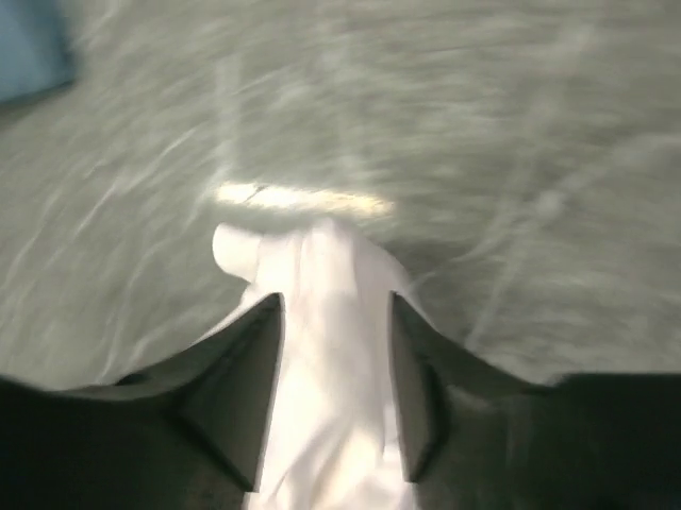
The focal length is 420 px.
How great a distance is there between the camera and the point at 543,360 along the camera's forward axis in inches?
12.17

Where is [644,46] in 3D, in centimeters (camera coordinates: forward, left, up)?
(28.4, -20.2, 14.2)

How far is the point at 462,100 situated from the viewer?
0.315m

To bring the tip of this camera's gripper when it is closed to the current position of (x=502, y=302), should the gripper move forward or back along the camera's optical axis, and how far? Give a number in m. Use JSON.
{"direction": "forward", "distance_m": 0.165}

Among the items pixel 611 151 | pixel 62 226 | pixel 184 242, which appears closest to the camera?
pixel 611 151

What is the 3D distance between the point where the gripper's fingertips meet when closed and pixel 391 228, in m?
0.192

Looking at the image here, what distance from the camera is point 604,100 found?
0.291m

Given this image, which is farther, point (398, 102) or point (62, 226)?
point (62, 226)

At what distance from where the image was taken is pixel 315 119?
1.134ft

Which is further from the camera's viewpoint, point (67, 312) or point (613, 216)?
point (67, 312)

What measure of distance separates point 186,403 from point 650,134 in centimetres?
33.6

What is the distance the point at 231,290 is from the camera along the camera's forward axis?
37.2 centimetres

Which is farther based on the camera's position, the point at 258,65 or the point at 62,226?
the point at 62,226

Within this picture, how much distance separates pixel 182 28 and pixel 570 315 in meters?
0.405

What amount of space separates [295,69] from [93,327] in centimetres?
31.7

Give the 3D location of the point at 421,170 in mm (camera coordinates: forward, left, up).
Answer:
(326, -57, 64)

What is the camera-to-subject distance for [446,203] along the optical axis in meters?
0.322

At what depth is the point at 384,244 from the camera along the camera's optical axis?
33.5 cm

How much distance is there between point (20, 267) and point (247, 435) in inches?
18.01

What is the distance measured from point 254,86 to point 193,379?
0.333 metres

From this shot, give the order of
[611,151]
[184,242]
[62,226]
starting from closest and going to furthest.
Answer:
1. [611,151]
2. [184,242]
3. [62,226]

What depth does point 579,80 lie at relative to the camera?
29.5 centimetres

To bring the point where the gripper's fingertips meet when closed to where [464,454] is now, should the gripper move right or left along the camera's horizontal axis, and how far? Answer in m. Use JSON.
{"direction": "right", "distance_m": 0.021}

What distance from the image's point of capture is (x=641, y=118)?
0.286 m

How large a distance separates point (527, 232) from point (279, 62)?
9.60 inches

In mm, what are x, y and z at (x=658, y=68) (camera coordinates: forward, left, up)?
(282, -211, 126)

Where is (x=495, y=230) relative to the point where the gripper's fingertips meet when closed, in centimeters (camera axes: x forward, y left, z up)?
(16.4, -11.5, 3.6)
